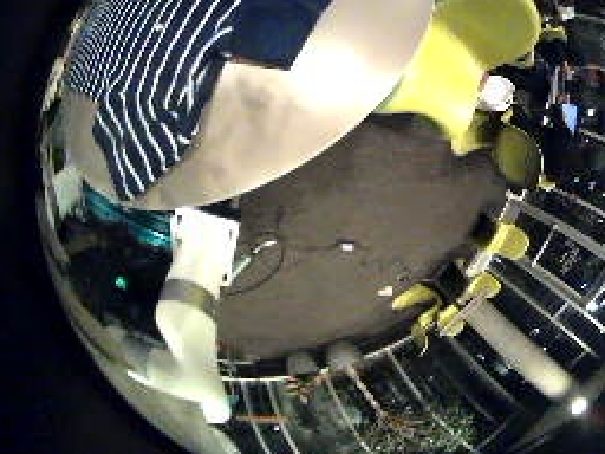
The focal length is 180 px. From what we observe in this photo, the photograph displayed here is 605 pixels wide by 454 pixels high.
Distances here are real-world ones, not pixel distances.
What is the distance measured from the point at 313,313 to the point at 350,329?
891mm

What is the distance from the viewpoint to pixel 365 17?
12.2 centimetres

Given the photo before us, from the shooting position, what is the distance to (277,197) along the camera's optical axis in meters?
1.093

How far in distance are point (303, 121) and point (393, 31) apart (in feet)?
0.679

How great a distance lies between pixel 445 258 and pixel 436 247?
49.2 cm

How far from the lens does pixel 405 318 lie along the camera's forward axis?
2719 mm

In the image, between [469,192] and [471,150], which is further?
[469,192]

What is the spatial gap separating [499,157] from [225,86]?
1.508 m

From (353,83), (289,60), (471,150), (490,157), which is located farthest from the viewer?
(490,157)

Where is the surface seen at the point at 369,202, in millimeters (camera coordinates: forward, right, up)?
(1202, 474, 163)

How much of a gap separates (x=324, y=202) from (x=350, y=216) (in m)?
0.238

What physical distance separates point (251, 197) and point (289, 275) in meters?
0.730

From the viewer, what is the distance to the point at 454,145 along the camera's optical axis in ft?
3.113

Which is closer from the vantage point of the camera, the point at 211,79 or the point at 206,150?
the point at 211,79

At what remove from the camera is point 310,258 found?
142.9 centimetres

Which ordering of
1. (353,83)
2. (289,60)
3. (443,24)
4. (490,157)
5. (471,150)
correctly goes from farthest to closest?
(490,157) > (471,150) > (443,24) > (353,83) > (289,60)

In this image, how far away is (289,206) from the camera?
44.84 inches

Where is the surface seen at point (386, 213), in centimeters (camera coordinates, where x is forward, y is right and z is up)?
(129.2, 64.6, 7.8)

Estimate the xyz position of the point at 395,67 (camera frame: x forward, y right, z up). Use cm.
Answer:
(16.8, 13.0, 23.7)

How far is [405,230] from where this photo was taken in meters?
1.441

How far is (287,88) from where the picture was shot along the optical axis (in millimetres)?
186

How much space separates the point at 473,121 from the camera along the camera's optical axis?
76.7 centimetres

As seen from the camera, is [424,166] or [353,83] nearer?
[353,83]
